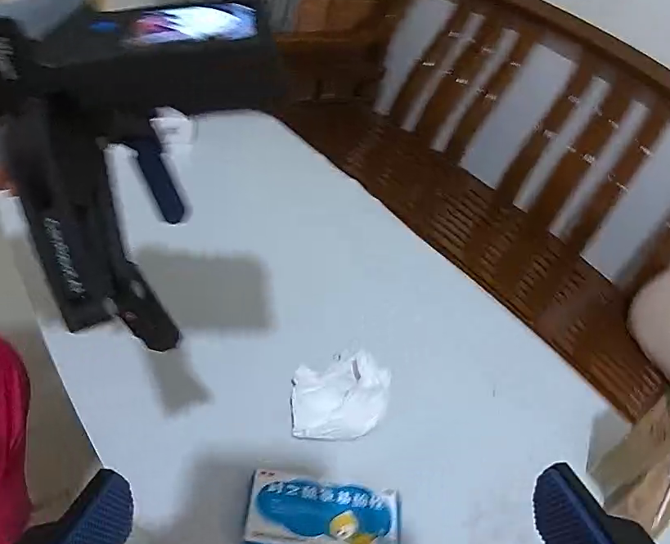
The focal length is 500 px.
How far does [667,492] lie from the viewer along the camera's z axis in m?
0.383

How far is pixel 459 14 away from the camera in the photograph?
144.6cm

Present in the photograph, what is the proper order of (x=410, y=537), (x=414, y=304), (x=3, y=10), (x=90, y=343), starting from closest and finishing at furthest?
(x=3, y=10)
(x=410, y=537)
(x=90, y=343)
(x=414, y=304)

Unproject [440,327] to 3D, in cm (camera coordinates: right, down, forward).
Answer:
(11.7, 6.0, 54.8)

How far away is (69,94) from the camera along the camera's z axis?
14.4 cm

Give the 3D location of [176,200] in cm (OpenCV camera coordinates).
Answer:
(-9.2, -4.3, 28.4)

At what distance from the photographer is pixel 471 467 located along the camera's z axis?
16.33 inches

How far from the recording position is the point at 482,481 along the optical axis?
40.5cm

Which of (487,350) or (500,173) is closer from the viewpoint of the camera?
(487,350)

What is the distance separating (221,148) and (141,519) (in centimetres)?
56.0

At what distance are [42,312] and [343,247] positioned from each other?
0.353 metres

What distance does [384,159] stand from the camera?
4.547 ft

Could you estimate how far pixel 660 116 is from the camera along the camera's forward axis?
1.090 meters

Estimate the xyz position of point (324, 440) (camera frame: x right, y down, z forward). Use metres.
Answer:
(-0.009, 0.140, 0.403)

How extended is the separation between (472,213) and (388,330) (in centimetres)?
83.1

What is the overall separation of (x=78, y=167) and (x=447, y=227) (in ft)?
3.521

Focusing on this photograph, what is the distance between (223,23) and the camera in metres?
0.174

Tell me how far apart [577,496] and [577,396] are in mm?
495

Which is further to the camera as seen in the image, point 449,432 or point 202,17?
point 449,432

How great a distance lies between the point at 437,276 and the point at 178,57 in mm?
513

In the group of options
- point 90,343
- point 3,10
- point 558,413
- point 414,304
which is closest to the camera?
point 3,10

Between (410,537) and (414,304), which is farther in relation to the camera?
(414,304)

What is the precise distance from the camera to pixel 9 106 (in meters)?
0.138
